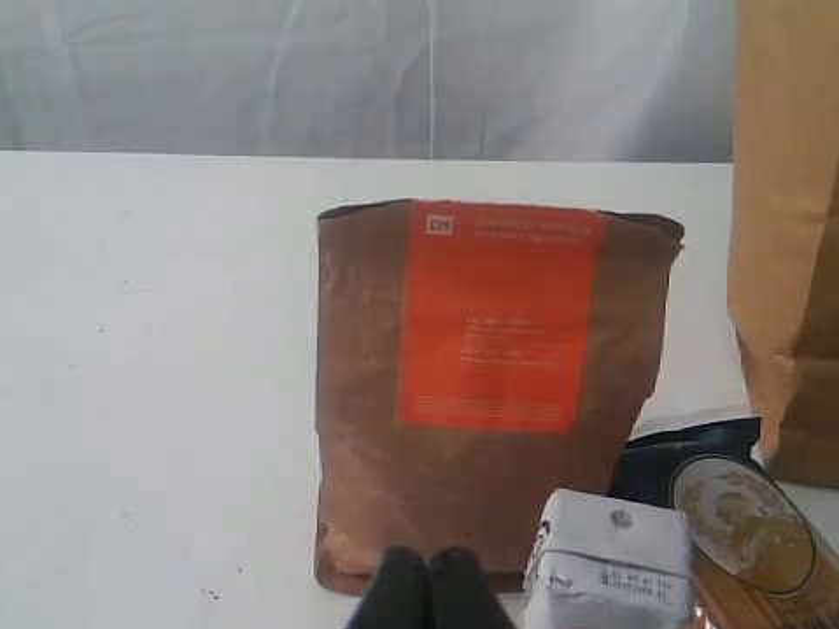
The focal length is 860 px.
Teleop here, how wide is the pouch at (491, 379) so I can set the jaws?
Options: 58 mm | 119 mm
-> 119 mm
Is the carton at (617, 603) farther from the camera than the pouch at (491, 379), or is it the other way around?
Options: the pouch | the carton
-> the pouch
